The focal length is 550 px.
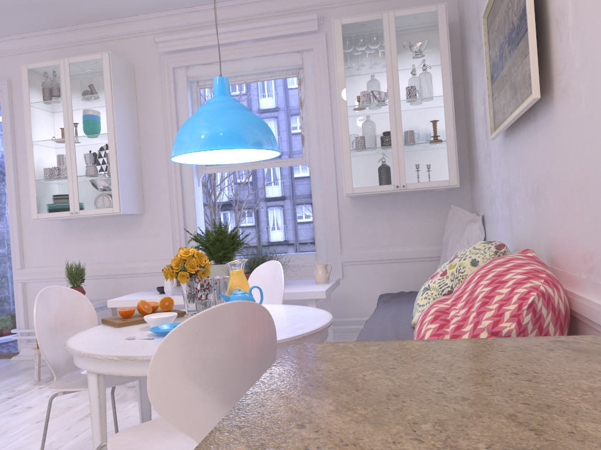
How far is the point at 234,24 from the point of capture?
458 cm

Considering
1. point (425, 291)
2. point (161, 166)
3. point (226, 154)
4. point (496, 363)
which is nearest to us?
point (496, 363)

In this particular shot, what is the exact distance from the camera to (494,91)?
99.3 inches

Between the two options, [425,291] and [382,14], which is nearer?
[425,291]

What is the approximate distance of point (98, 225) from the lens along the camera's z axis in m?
4.85

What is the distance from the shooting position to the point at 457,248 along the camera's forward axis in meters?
3.81

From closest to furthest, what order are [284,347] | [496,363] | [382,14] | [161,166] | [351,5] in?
[496,363] < [284,347] < [382,14] < [351,5] < [161,166]

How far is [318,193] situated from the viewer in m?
4.50

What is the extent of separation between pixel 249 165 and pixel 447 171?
171cm

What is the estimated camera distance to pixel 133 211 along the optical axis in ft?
15.0

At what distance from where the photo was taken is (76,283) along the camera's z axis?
4.36 metres

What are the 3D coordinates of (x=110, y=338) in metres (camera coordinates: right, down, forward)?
(-0.78, 0.47, 2.23)

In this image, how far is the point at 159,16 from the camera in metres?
4.66

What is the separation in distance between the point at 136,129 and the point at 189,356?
3684 mm

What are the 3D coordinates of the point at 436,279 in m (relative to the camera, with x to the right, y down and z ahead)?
(0.61, 0.24, 2.44)

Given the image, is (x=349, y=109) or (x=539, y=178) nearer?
(x=539, y=178)

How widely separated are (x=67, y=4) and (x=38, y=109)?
2.86ft

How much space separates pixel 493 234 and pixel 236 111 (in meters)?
1.71

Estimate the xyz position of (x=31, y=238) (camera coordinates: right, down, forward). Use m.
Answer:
(-2.46, 0.12, 4.98)

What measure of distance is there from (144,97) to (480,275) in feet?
12.4

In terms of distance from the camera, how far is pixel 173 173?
15.4ft

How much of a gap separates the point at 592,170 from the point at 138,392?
7.43 ft

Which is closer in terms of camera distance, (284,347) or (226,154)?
(284,347)
